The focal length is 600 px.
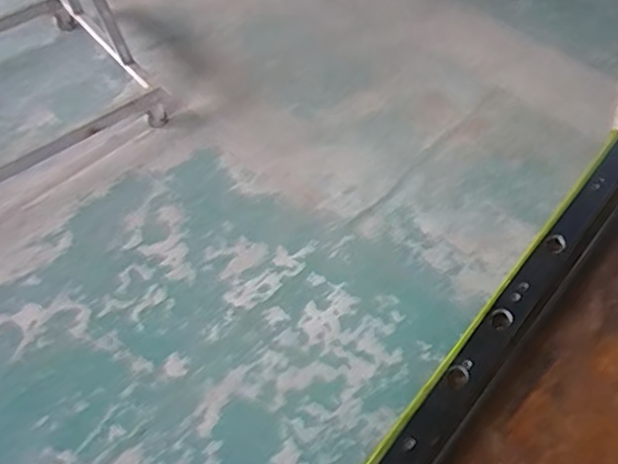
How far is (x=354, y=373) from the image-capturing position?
1.55 metres

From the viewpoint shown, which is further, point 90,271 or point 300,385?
point 90,271

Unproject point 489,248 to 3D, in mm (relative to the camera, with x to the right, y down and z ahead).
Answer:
(539, 48, 1712)

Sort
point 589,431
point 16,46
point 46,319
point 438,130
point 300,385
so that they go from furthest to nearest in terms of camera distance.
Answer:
point 16,46 > point 438,130 > point 46,319 > point 300,385 > point 589,431

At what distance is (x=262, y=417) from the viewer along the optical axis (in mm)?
1523

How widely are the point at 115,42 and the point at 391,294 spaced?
4.301 ft

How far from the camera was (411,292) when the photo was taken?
1669 mm

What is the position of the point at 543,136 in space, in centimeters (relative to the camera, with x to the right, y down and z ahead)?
(81.4, -33.0, 195.6)

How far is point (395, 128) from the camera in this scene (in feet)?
6.71

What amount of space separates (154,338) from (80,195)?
24.13 inches

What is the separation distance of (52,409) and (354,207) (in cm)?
96.4

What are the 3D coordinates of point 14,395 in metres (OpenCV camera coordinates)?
(-0.738, 0.418, 1.684)

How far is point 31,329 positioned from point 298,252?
0.75 m

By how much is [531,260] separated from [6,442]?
4.555 ft

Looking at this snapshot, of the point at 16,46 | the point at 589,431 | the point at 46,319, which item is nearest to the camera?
the point at 589,431

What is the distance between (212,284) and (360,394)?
0.54 m

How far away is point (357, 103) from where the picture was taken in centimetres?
213.8

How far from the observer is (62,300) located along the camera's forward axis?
181.3 centimetres

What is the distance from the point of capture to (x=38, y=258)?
6.333ft

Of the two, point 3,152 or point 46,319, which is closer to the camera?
point 46,319

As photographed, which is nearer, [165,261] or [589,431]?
[589,431]

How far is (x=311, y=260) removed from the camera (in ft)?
5.81

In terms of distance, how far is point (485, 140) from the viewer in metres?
1.97
